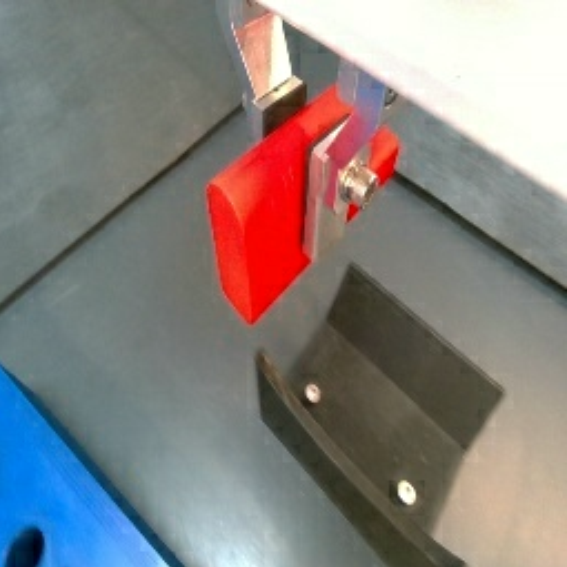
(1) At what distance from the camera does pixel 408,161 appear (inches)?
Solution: 13.6 inches.
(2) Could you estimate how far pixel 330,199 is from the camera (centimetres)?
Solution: 12.1 centimetres.
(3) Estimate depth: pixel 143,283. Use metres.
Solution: 0.300 metres.
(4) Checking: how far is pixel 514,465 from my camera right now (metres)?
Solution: 0.238 metres.
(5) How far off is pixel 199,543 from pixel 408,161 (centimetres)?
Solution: 30.5 centimetres.
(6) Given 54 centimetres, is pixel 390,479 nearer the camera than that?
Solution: Yes.
